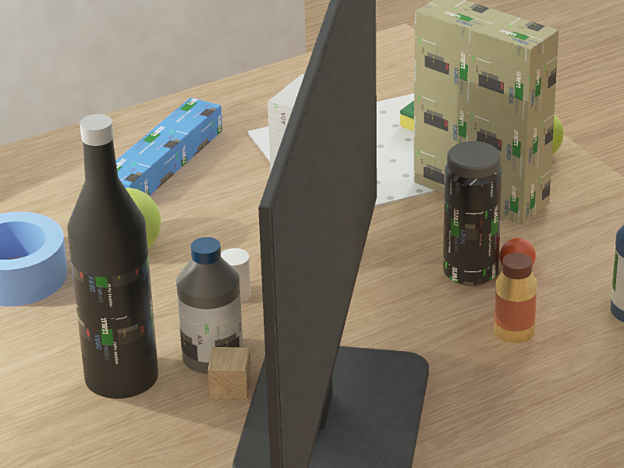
Hey, which is nearer the camera, the block at (229, 373) or point (579, 197)? Answer: The block at (229, 373)
distance from camera to the bottle at (111, 274)? Answer: 6.0 ft
Determine whether point (558, 98) is positioned farther from the camera than point (153, 158). (yes/no) Answer: Yes
depth of point (228, 322) Answer: 6.3 ft
Estimate the camera's range to point (335, 443). Answer: 6.0 ft
Is point (517, 299) less than 3 ft away from where the picture was taken? (yes/no) Answer: No
How far would I have to move to get from the block at (229, 373) to point (517, 299) in a straight line? Answer: 1.0 ft
